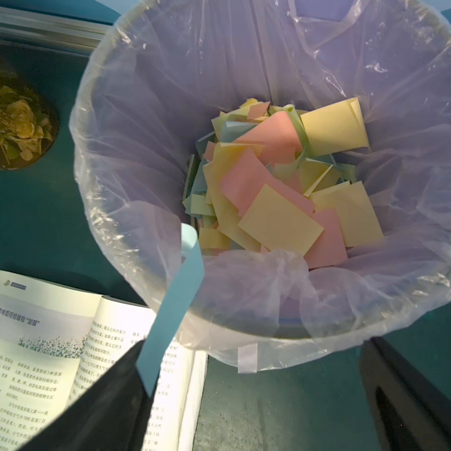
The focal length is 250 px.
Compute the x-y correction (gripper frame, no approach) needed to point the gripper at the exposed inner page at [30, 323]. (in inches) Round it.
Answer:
Shift 13 in to the left and 8 in down.
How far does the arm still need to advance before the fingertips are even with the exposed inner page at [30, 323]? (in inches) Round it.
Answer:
It's 8 in.
